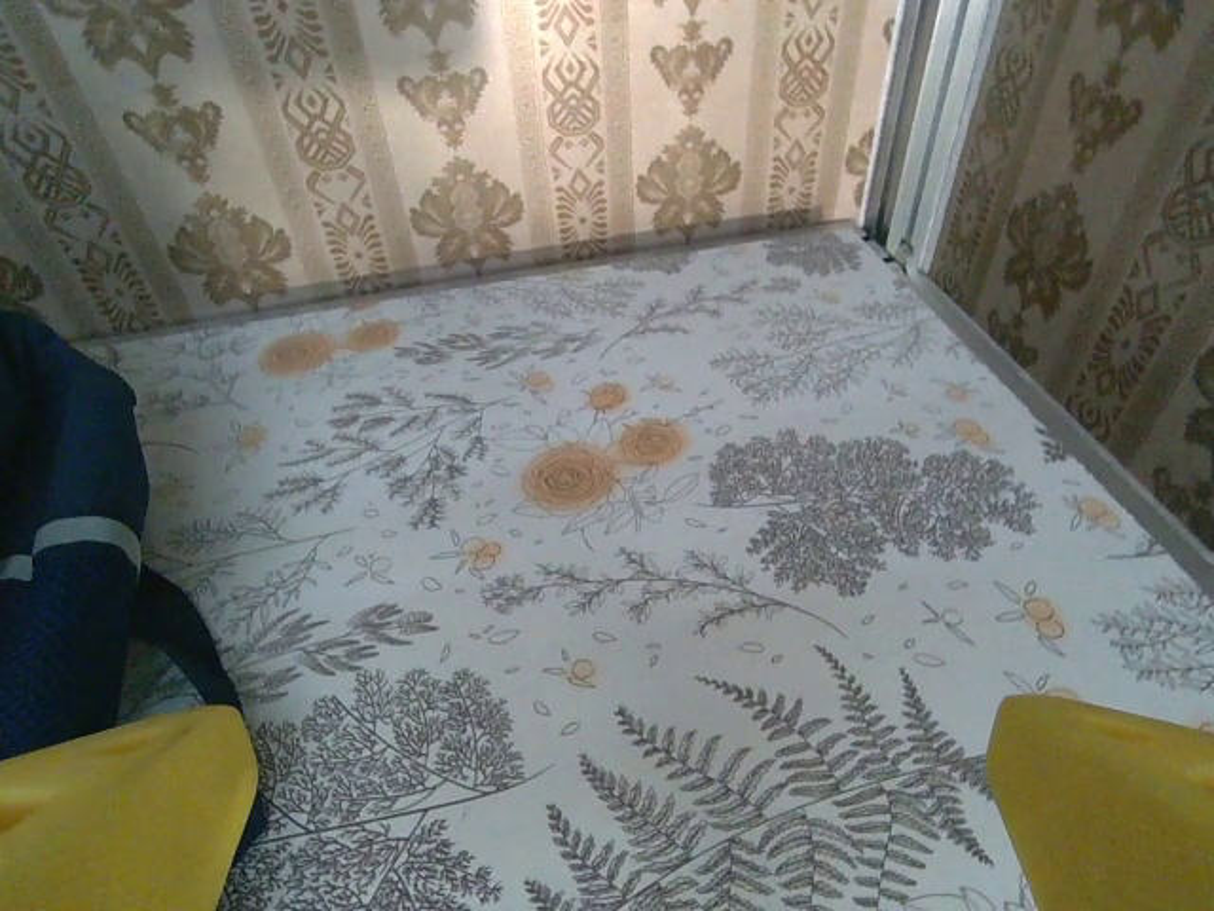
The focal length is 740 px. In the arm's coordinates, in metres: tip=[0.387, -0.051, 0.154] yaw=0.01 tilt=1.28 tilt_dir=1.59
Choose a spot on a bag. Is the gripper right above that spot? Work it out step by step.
Bag: at (57, 551)
Spot straight below the gripper: below the picture
Gap right in the picture ≈ -0.177 m
Gap up in the picture ≈ 0.107 m
Picture right, in the arm's axes = (cos(yaw), sin(yaw)) = (cos(0.01), sin(0.01)) = (1.000, 0.010)
Picture up, in the arm's axes = (-sin(yaw), cos(yaw)) = (-0.010, 1.000)
Move = gap right × picture right + gap up × picture up = -0.177 × (1.000, 0.010) + 0.107 × (-0.010, 1.000) = (-0.178, 0.105) m
Target = tip + move = (0.387, -0.051) + (-0.178, 0.105) = (0.209, 0.054) m
Length of the move = √((-0.178)² + 0.105²) = 0.207 m
Lined up (within 0.02 m)? 0.207 ≥ 0.02, so no
